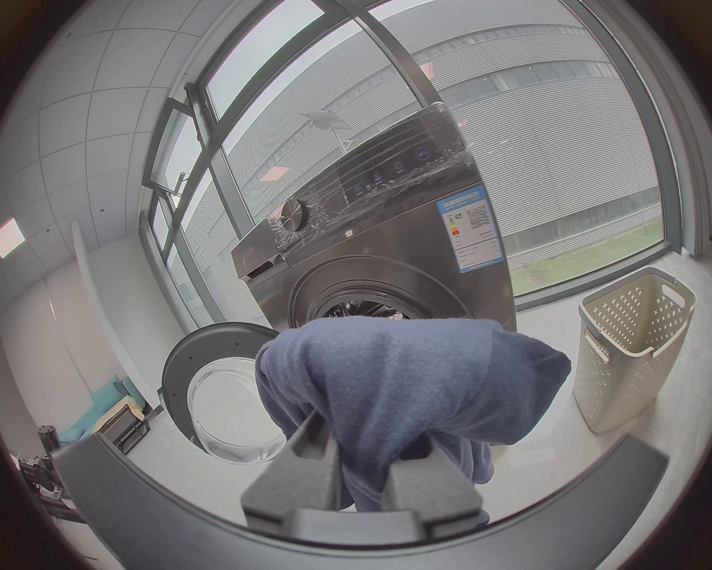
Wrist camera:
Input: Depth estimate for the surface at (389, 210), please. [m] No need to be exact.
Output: About 0.27 m from the camera.
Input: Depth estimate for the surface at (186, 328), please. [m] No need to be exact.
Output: About 2.68 m from the camera.
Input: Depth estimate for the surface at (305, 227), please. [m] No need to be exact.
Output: About 0.33 m from the camera.
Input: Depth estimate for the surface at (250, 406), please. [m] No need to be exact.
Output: About 0.39 m from the camera.
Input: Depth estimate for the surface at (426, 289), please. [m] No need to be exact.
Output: About 0.31 m from the camera.
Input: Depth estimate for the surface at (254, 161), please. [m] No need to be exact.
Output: About 1.20 m from the camera.
